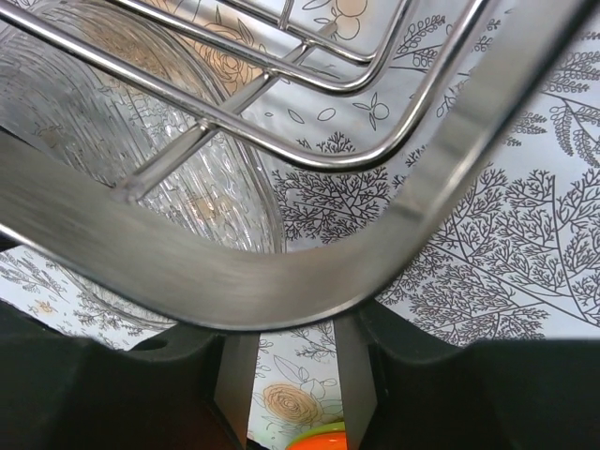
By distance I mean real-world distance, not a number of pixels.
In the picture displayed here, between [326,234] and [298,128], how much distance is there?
48mm

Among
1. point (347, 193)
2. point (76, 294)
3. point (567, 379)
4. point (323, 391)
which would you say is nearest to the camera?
point (567, 379)

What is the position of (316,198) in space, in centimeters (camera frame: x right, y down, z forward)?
(0.7, -1.3, 15.7)

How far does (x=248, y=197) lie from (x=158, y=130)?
5.0 cm

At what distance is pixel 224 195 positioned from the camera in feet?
0.557

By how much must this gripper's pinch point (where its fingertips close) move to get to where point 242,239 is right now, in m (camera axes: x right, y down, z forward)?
(-0.027, -0.014, 0.030)

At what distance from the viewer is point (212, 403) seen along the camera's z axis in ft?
0.212

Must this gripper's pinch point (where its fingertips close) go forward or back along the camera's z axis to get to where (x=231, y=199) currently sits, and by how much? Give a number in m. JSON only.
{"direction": "forward", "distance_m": 0.020}

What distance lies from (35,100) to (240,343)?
0.168 m

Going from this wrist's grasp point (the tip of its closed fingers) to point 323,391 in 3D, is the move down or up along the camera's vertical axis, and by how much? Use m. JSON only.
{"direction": "down", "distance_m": 0.078}

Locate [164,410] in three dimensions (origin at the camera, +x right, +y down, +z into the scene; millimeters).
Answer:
(-19, 26, 51)

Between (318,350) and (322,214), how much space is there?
8.5 centimetres

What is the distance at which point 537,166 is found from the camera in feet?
0.409

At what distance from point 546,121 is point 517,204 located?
0.030m

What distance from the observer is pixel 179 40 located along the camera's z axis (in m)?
0.141

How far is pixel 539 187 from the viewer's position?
0.420 feet

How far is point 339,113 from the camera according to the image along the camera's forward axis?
136 millimetres

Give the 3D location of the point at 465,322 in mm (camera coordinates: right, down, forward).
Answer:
(74, 42, 165)

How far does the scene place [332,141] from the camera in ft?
0.466

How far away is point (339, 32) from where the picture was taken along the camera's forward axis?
0.123 meters

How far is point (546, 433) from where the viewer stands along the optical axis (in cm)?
2.9

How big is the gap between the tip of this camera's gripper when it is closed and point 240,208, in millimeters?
45

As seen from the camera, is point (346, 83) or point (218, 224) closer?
point (346, 83)

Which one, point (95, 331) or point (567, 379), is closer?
point (567, 379)

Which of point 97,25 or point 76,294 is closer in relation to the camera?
point 97,25

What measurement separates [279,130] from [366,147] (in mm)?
35

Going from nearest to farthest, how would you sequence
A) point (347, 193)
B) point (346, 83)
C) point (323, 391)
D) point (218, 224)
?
point (346, 83)
point (347, 193)
point (218, 224)
point (323, 391)
